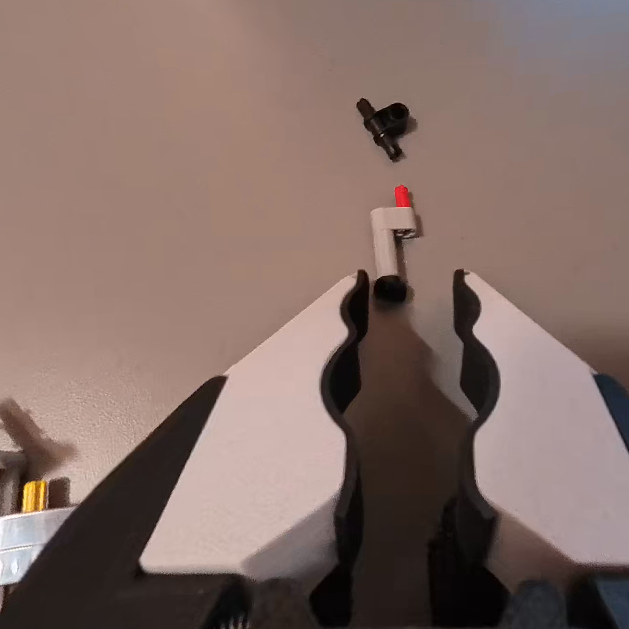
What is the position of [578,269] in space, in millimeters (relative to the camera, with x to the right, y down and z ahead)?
(95, -16, 161)

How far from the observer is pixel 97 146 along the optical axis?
0.176m

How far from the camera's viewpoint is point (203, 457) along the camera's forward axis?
82 mm

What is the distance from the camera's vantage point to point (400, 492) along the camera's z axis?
0.143m

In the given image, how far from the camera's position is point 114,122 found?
17.8 cm

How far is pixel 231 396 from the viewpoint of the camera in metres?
0.093

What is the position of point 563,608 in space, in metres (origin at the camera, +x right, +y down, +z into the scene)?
(0.029, 0.034, 0.052)

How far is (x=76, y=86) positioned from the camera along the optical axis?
0.182 metres

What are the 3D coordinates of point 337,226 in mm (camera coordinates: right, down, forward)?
(10, -29, 167)

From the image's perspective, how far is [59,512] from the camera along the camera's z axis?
5.35 inches

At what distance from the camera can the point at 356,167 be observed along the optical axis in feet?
0.568

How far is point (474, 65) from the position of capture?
0.607 ft
